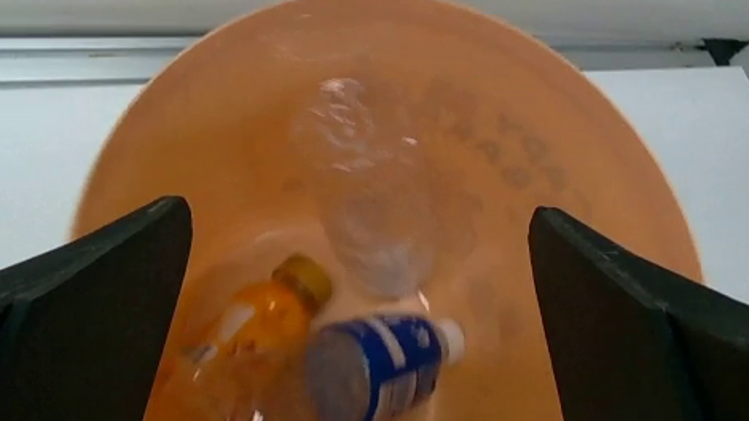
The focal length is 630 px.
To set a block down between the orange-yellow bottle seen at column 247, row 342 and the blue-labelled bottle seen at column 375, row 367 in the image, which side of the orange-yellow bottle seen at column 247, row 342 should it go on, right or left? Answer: right
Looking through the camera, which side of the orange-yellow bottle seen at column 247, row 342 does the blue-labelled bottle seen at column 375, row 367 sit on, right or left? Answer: right
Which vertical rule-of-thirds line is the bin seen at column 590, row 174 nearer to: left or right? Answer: right
